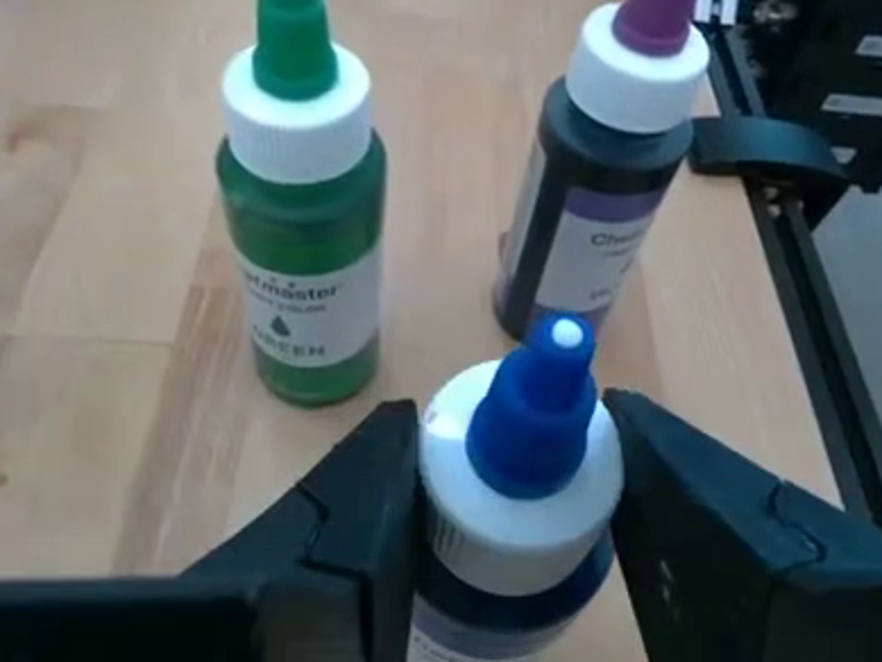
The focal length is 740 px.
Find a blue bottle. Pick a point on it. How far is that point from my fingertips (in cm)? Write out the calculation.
Where the fingertips would meet: at (504, 415), depth ≈ 11.0 cm
Blue bottle: at (515, 495), depth ≈ 8.6 cm
Ahead = object depth - fingertip depth = 8.6 - 11.0 = -2.4 cm
Right of the fingertips ≈ -0.1 cm
Down from the fingertips ≈ 0.5 cm
Distance = √(ahead² + right² + down²) = √((-2.4)² + (-0.1)² + 0.5²) = 2.5 cm
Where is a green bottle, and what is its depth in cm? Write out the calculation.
Position in the image: (300, 211)
Opposite edges: (216, 171), (386, 171)
Span in pixels = 386 - 216 = 170 px
True span ≈ 3.4 cm
Depth = focal length · true span / span in pixels = 740 · 3.4 / 170 = 14.8 cm
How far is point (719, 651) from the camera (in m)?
0.069
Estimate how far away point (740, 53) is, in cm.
34.2
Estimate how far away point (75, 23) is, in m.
0.308
